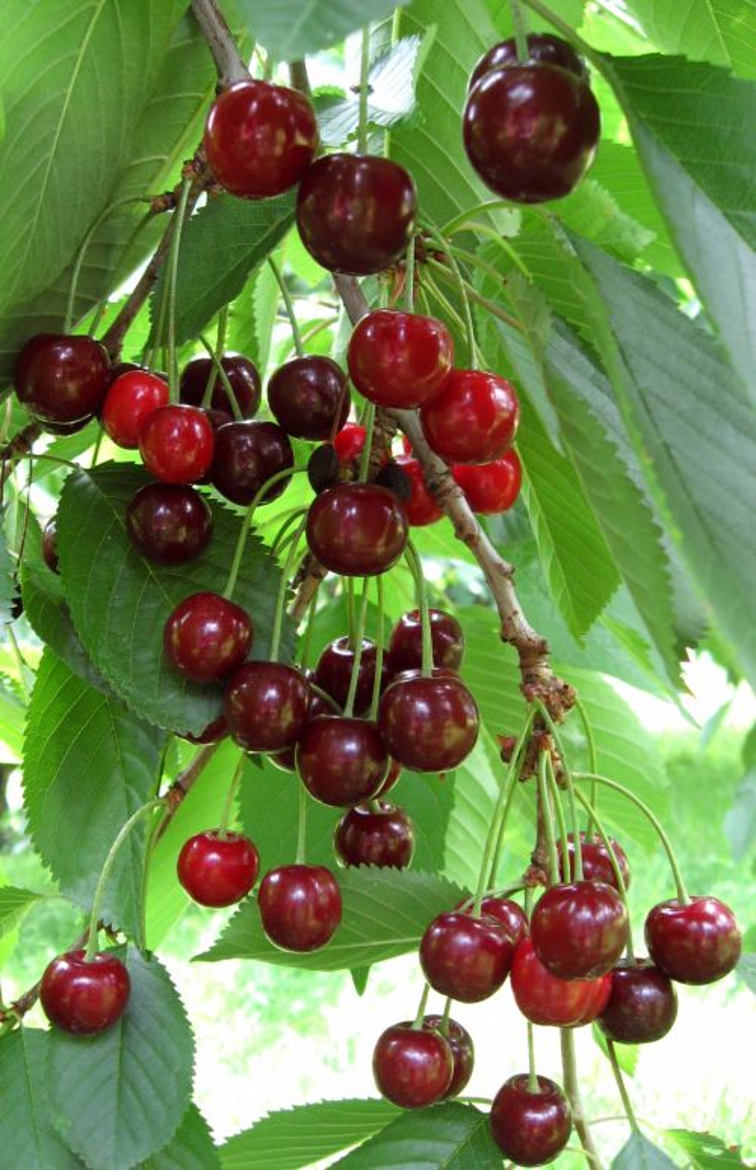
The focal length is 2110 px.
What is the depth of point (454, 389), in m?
0.432
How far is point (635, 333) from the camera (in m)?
0.369
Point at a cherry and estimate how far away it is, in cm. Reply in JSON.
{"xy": [531, 130], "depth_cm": 34.9}
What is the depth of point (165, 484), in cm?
46.0
